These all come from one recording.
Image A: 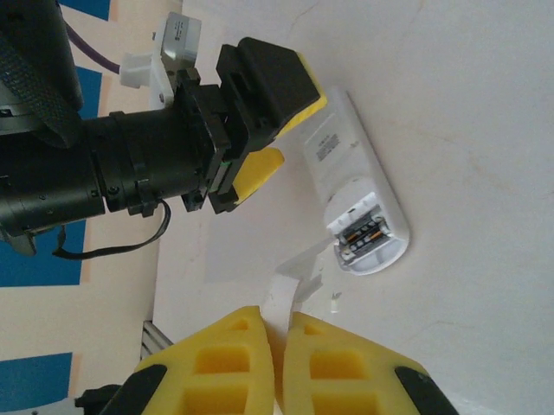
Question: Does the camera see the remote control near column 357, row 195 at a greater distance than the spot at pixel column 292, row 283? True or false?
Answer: true

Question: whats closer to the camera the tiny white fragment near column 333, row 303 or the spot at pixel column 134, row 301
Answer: tiny white fragment near column 333, row 303

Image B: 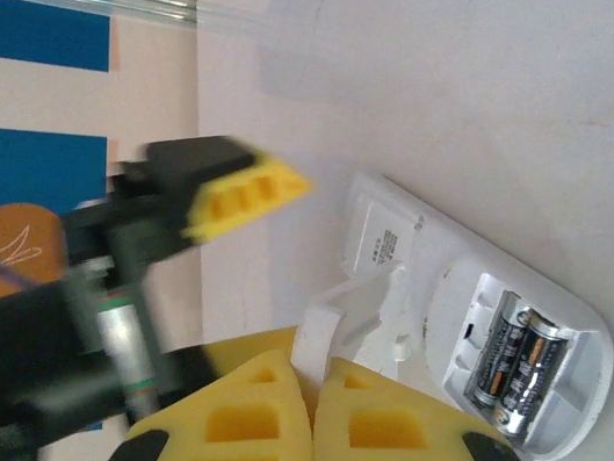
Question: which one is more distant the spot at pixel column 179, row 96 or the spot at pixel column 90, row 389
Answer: spot at pixel column 179, row 96

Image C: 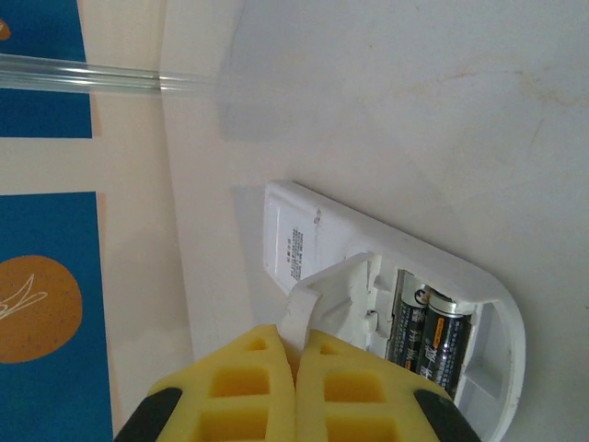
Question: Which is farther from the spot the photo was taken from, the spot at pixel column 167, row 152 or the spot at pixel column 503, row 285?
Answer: spot at pixel column 167, row 152

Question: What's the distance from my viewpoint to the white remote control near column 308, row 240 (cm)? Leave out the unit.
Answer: 15.4

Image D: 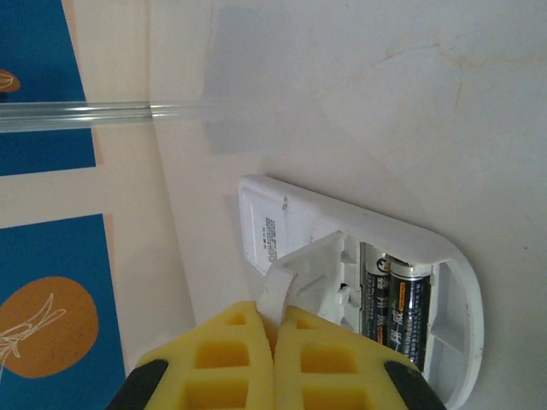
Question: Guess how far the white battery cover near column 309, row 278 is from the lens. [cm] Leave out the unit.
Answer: 10.3

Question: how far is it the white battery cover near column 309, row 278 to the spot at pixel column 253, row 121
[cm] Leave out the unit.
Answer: 13.3

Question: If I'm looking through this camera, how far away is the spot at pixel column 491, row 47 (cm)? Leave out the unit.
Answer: 7.5

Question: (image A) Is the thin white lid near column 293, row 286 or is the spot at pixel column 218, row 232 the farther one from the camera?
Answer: spot at pixel column 218, row 232

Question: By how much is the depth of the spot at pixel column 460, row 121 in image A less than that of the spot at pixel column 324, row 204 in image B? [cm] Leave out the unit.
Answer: 10.7

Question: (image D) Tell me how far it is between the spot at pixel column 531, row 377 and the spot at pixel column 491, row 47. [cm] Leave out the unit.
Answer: 7.7

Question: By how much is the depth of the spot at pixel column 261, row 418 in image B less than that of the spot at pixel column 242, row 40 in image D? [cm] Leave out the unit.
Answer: 13.4

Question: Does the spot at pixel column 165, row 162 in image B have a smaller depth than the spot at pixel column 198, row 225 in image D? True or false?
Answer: true

